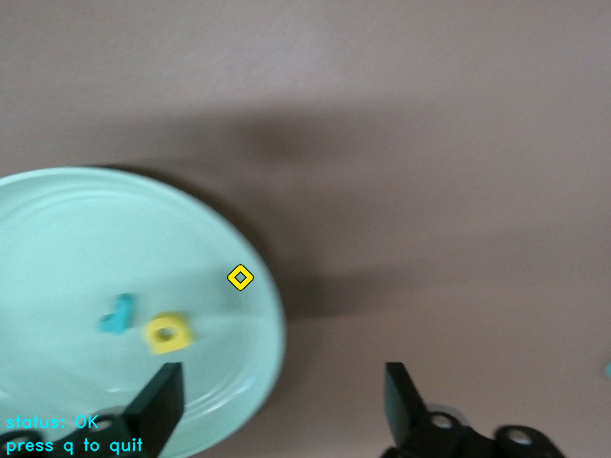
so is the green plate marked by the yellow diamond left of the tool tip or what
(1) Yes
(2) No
(1) Yes
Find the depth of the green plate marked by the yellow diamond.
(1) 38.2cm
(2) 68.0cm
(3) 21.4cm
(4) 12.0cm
(3) 21.4cm
